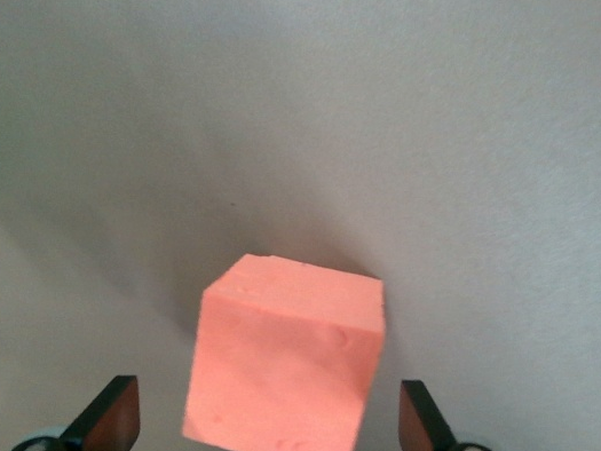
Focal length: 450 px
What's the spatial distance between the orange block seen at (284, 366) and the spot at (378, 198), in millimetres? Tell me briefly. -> Roughly 82 mm.
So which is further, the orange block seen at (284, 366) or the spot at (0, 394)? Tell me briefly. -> The spot at (0, 394), by depth.
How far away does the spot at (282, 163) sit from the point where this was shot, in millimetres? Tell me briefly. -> The camera is 195 mm from the spot at (282, 163).
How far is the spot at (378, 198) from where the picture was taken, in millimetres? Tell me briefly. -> Maybe 190 mm.
